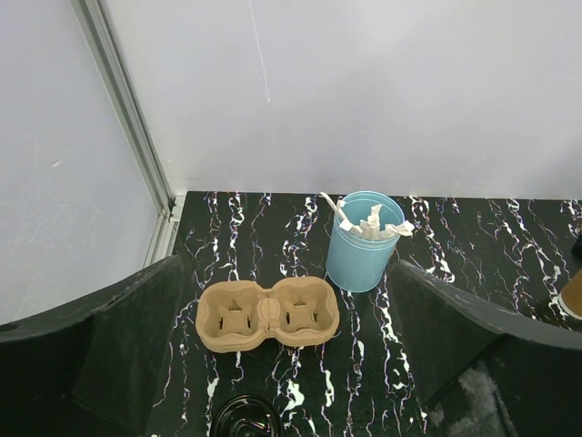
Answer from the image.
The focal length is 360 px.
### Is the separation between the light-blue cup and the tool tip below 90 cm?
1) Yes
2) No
1

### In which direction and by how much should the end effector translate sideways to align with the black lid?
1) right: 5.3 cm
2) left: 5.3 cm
2

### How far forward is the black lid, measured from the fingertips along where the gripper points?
1.7 cm

